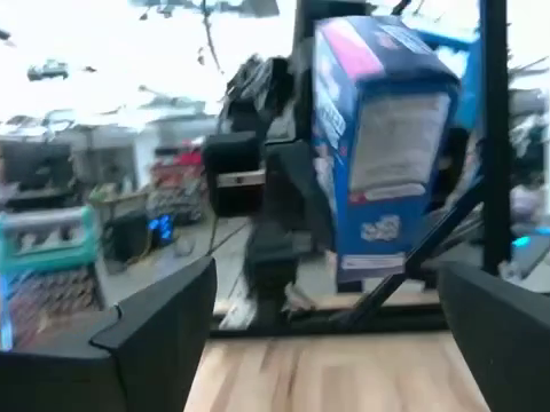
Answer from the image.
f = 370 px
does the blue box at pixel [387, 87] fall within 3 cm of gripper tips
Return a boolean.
False
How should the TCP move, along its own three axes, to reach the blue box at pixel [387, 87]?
2.3 cm to the right, then 5.1 cm up, then 4.5 cm forward
